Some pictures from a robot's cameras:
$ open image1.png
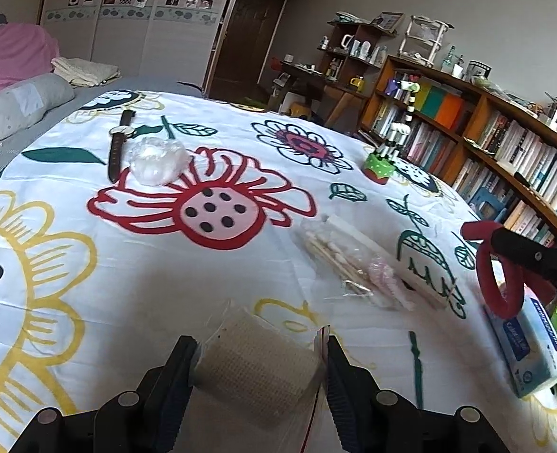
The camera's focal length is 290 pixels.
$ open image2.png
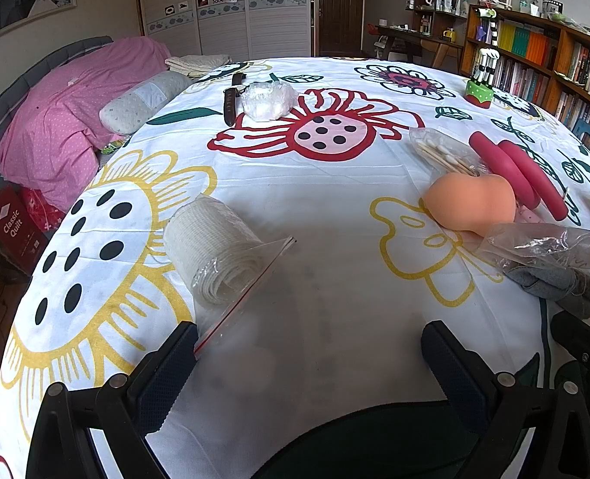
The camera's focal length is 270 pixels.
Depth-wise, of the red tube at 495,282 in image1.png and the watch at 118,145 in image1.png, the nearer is the red tube.
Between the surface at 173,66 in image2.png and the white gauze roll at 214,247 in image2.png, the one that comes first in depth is the white gauze roll at 214,247 in image2.png.
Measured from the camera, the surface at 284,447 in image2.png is 7.9 cm away.
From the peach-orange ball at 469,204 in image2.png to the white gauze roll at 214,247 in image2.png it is 12.7 cm.
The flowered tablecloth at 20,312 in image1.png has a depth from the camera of 11.1 cm.
